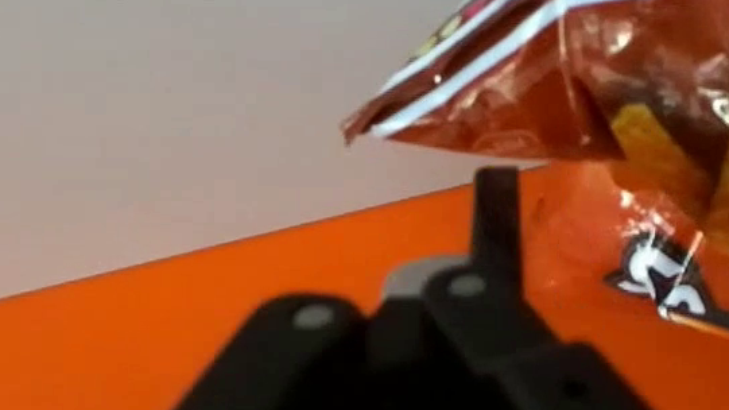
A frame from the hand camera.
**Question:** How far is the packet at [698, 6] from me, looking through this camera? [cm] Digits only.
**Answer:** 15.6

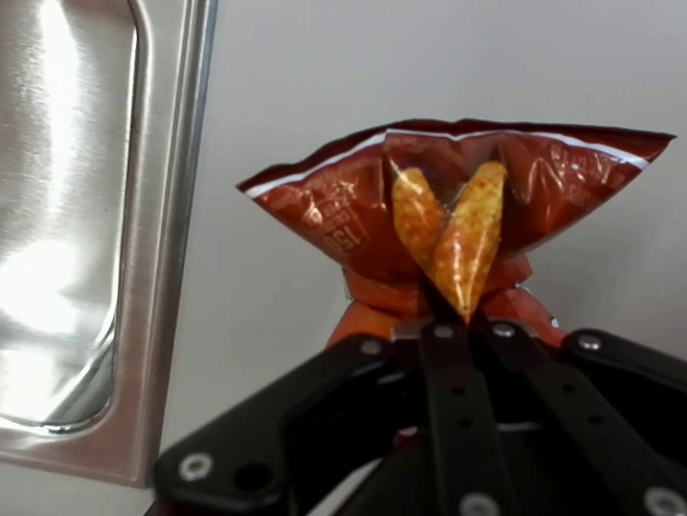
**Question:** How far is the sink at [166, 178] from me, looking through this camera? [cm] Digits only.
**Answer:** 28.6

